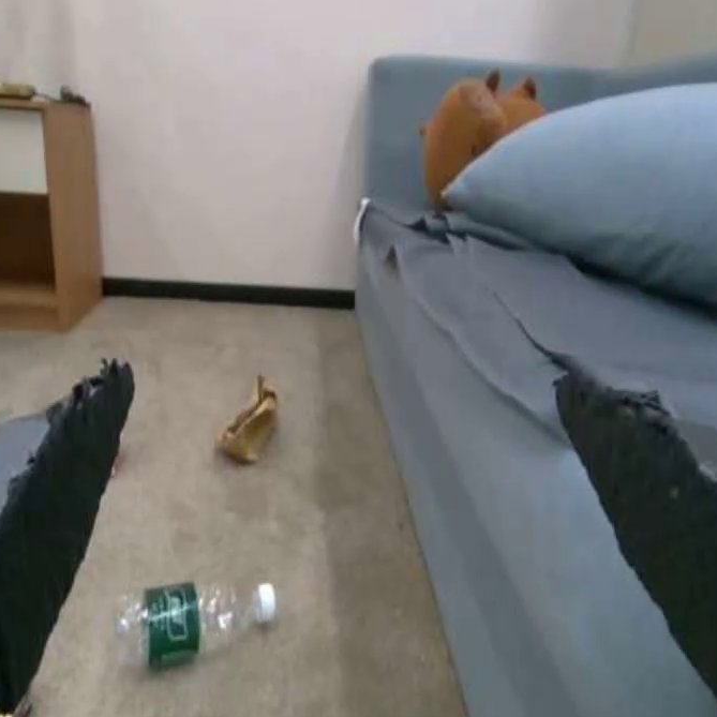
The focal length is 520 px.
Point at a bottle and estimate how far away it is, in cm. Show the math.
Position in the image: (173, 623)
Opposite edges: (119, 635), (275, 604)
Apparent span = √((275 − 119)² + (635 − 604)²) = 159 px
Real span ≈ 18.9 cm
Distance from the camera = focal length × real span / apparent span = 520 × 18.9 / 159 = 61.8 cm
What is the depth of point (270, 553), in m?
0.76
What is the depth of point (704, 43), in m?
1.28
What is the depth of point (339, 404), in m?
1.17
